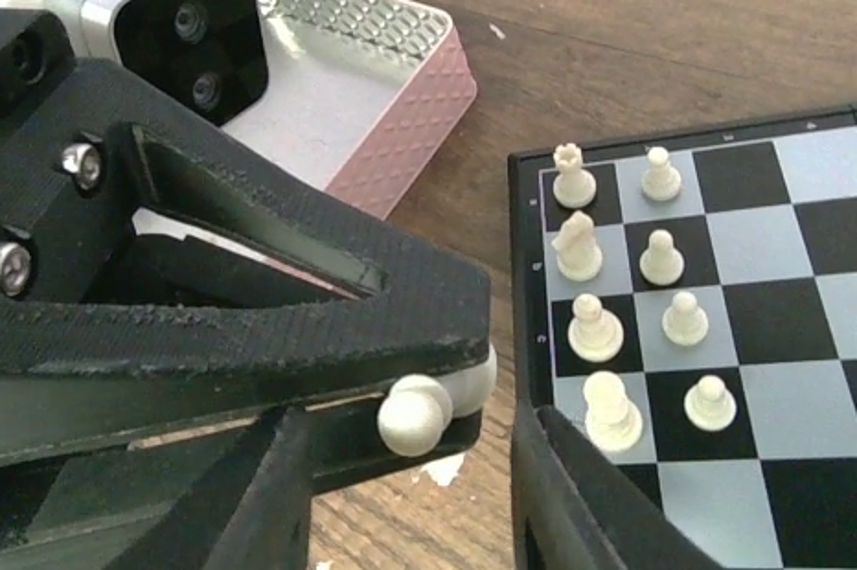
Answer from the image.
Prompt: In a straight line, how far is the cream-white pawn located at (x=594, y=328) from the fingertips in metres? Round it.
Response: 0.17 m.

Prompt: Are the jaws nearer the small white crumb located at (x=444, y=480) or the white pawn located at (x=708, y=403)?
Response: The white pawn.

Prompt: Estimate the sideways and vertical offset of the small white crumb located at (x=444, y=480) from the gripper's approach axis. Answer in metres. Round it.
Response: Right: 0.01 m, down: 0.15 m.

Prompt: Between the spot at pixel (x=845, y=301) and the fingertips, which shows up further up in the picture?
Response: The spot at pixel (x=845, y=301).

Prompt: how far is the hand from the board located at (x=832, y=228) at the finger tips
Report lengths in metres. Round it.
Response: 0.23 m.

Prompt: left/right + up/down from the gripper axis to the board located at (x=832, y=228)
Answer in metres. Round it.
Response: Right: 0.16 m, down: 0.05 m.

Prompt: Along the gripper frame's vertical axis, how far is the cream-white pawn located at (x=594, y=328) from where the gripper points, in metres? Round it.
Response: Down: 0.08 m.

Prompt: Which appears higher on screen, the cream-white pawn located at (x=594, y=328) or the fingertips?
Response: The cream-white pawn located at (x=594, y=328).

